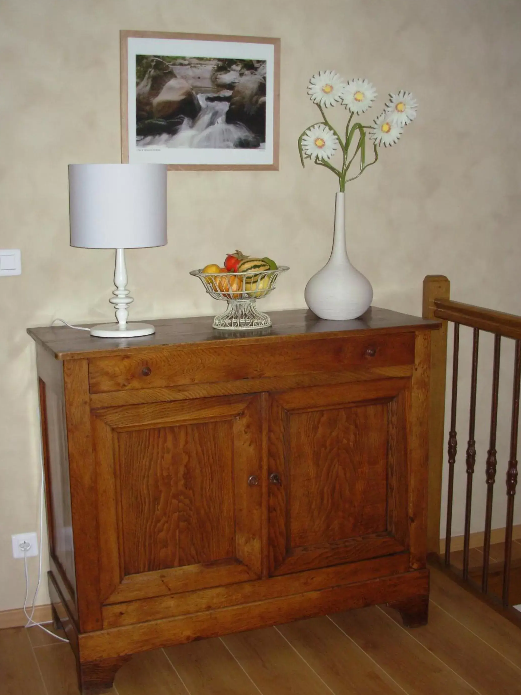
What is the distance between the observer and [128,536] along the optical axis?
84.9 inches

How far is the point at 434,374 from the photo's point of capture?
9.67 feet

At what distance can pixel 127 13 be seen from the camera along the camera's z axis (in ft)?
7.70

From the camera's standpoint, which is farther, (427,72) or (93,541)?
(427,72)

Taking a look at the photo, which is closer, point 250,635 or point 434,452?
point 250,635

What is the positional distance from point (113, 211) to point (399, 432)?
1118mm

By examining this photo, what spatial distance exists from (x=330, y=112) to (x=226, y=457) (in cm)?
126

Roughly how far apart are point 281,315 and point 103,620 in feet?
3.62

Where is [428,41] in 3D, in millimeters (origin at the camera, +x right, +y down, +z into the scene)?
(605, -1100, 2718)

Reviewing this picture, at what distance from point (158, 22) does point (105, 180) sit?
0.65 metres

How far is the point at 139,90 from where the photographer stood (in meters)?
2.39

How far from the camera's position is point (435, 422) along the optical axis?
299 centimetres

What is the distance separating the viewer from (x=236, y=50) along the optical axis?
2467 millimetres

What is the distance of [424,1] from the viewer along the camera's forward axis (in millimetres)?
2690

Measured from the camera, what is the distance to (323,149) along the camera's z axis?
2.49 metres

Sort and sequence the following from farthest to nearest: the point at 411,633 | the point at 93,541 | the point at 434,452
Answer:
the point at 434,452 → the point at 411,633 → the point at 93,541

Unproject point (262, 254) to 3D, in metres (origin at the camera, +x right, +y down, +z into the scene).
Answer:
(0.01, -0.32, 2.64)

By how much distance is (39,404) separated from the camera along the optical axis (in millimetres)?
2456

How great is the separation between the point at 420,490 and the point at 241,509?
0.61 m

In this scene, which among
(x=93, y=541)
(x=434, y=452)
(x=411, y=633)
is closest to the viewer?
(x=93, y=541)

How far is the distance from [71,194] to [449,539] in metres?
1.90

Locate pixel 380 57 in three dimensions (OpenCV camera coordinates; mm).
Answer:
(425, -1022, 2667)
